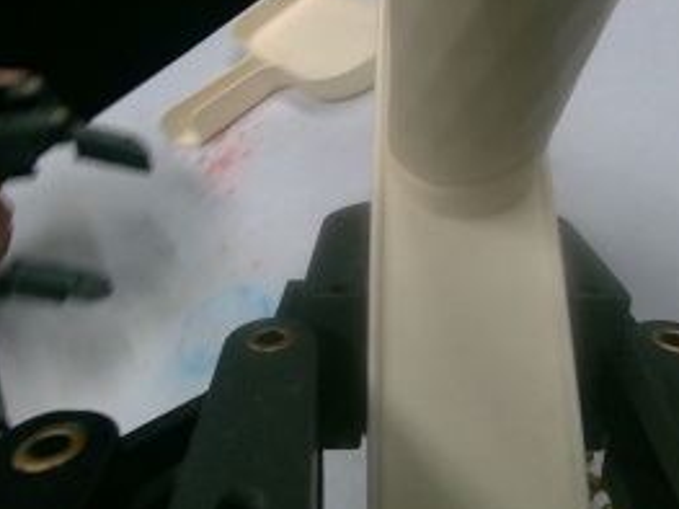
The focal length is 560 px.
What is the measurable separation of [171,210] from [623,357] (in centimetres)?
31.4

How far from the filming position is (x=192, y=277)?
0.302m

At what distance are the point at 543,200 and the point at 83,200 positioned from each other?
1.236 feet

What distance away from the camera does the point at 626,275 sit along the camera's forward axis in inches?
7.75

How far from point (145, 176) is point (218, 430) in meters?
0.354

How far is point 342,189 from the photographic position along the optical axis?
29.4cm

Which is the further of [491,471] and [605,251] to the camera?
[605,251]

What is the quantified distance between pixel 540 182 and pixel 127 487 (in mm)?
72

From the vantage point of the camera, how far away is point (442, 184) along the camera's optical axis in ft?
0.288

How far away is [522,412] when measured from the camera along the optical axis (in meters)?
0.070

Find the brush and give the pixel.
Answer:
(468, 313)

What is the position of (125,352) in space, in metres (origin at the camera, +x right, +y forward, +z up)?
(-0.103, 0.286, -0.048)

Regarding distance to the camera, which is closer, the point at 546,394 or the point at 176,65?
the point at 546,394

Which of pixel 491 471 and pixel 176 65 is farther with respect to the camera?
pixel 176 65

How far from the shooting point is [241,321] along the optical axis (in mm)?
266

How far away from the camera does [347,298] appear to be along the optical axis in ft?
0.268

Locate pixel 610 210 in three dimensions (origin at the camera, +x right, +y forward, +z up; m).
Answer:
(0.110, 0.217, 0.018)

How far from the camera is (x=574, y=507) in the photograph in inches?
2.51
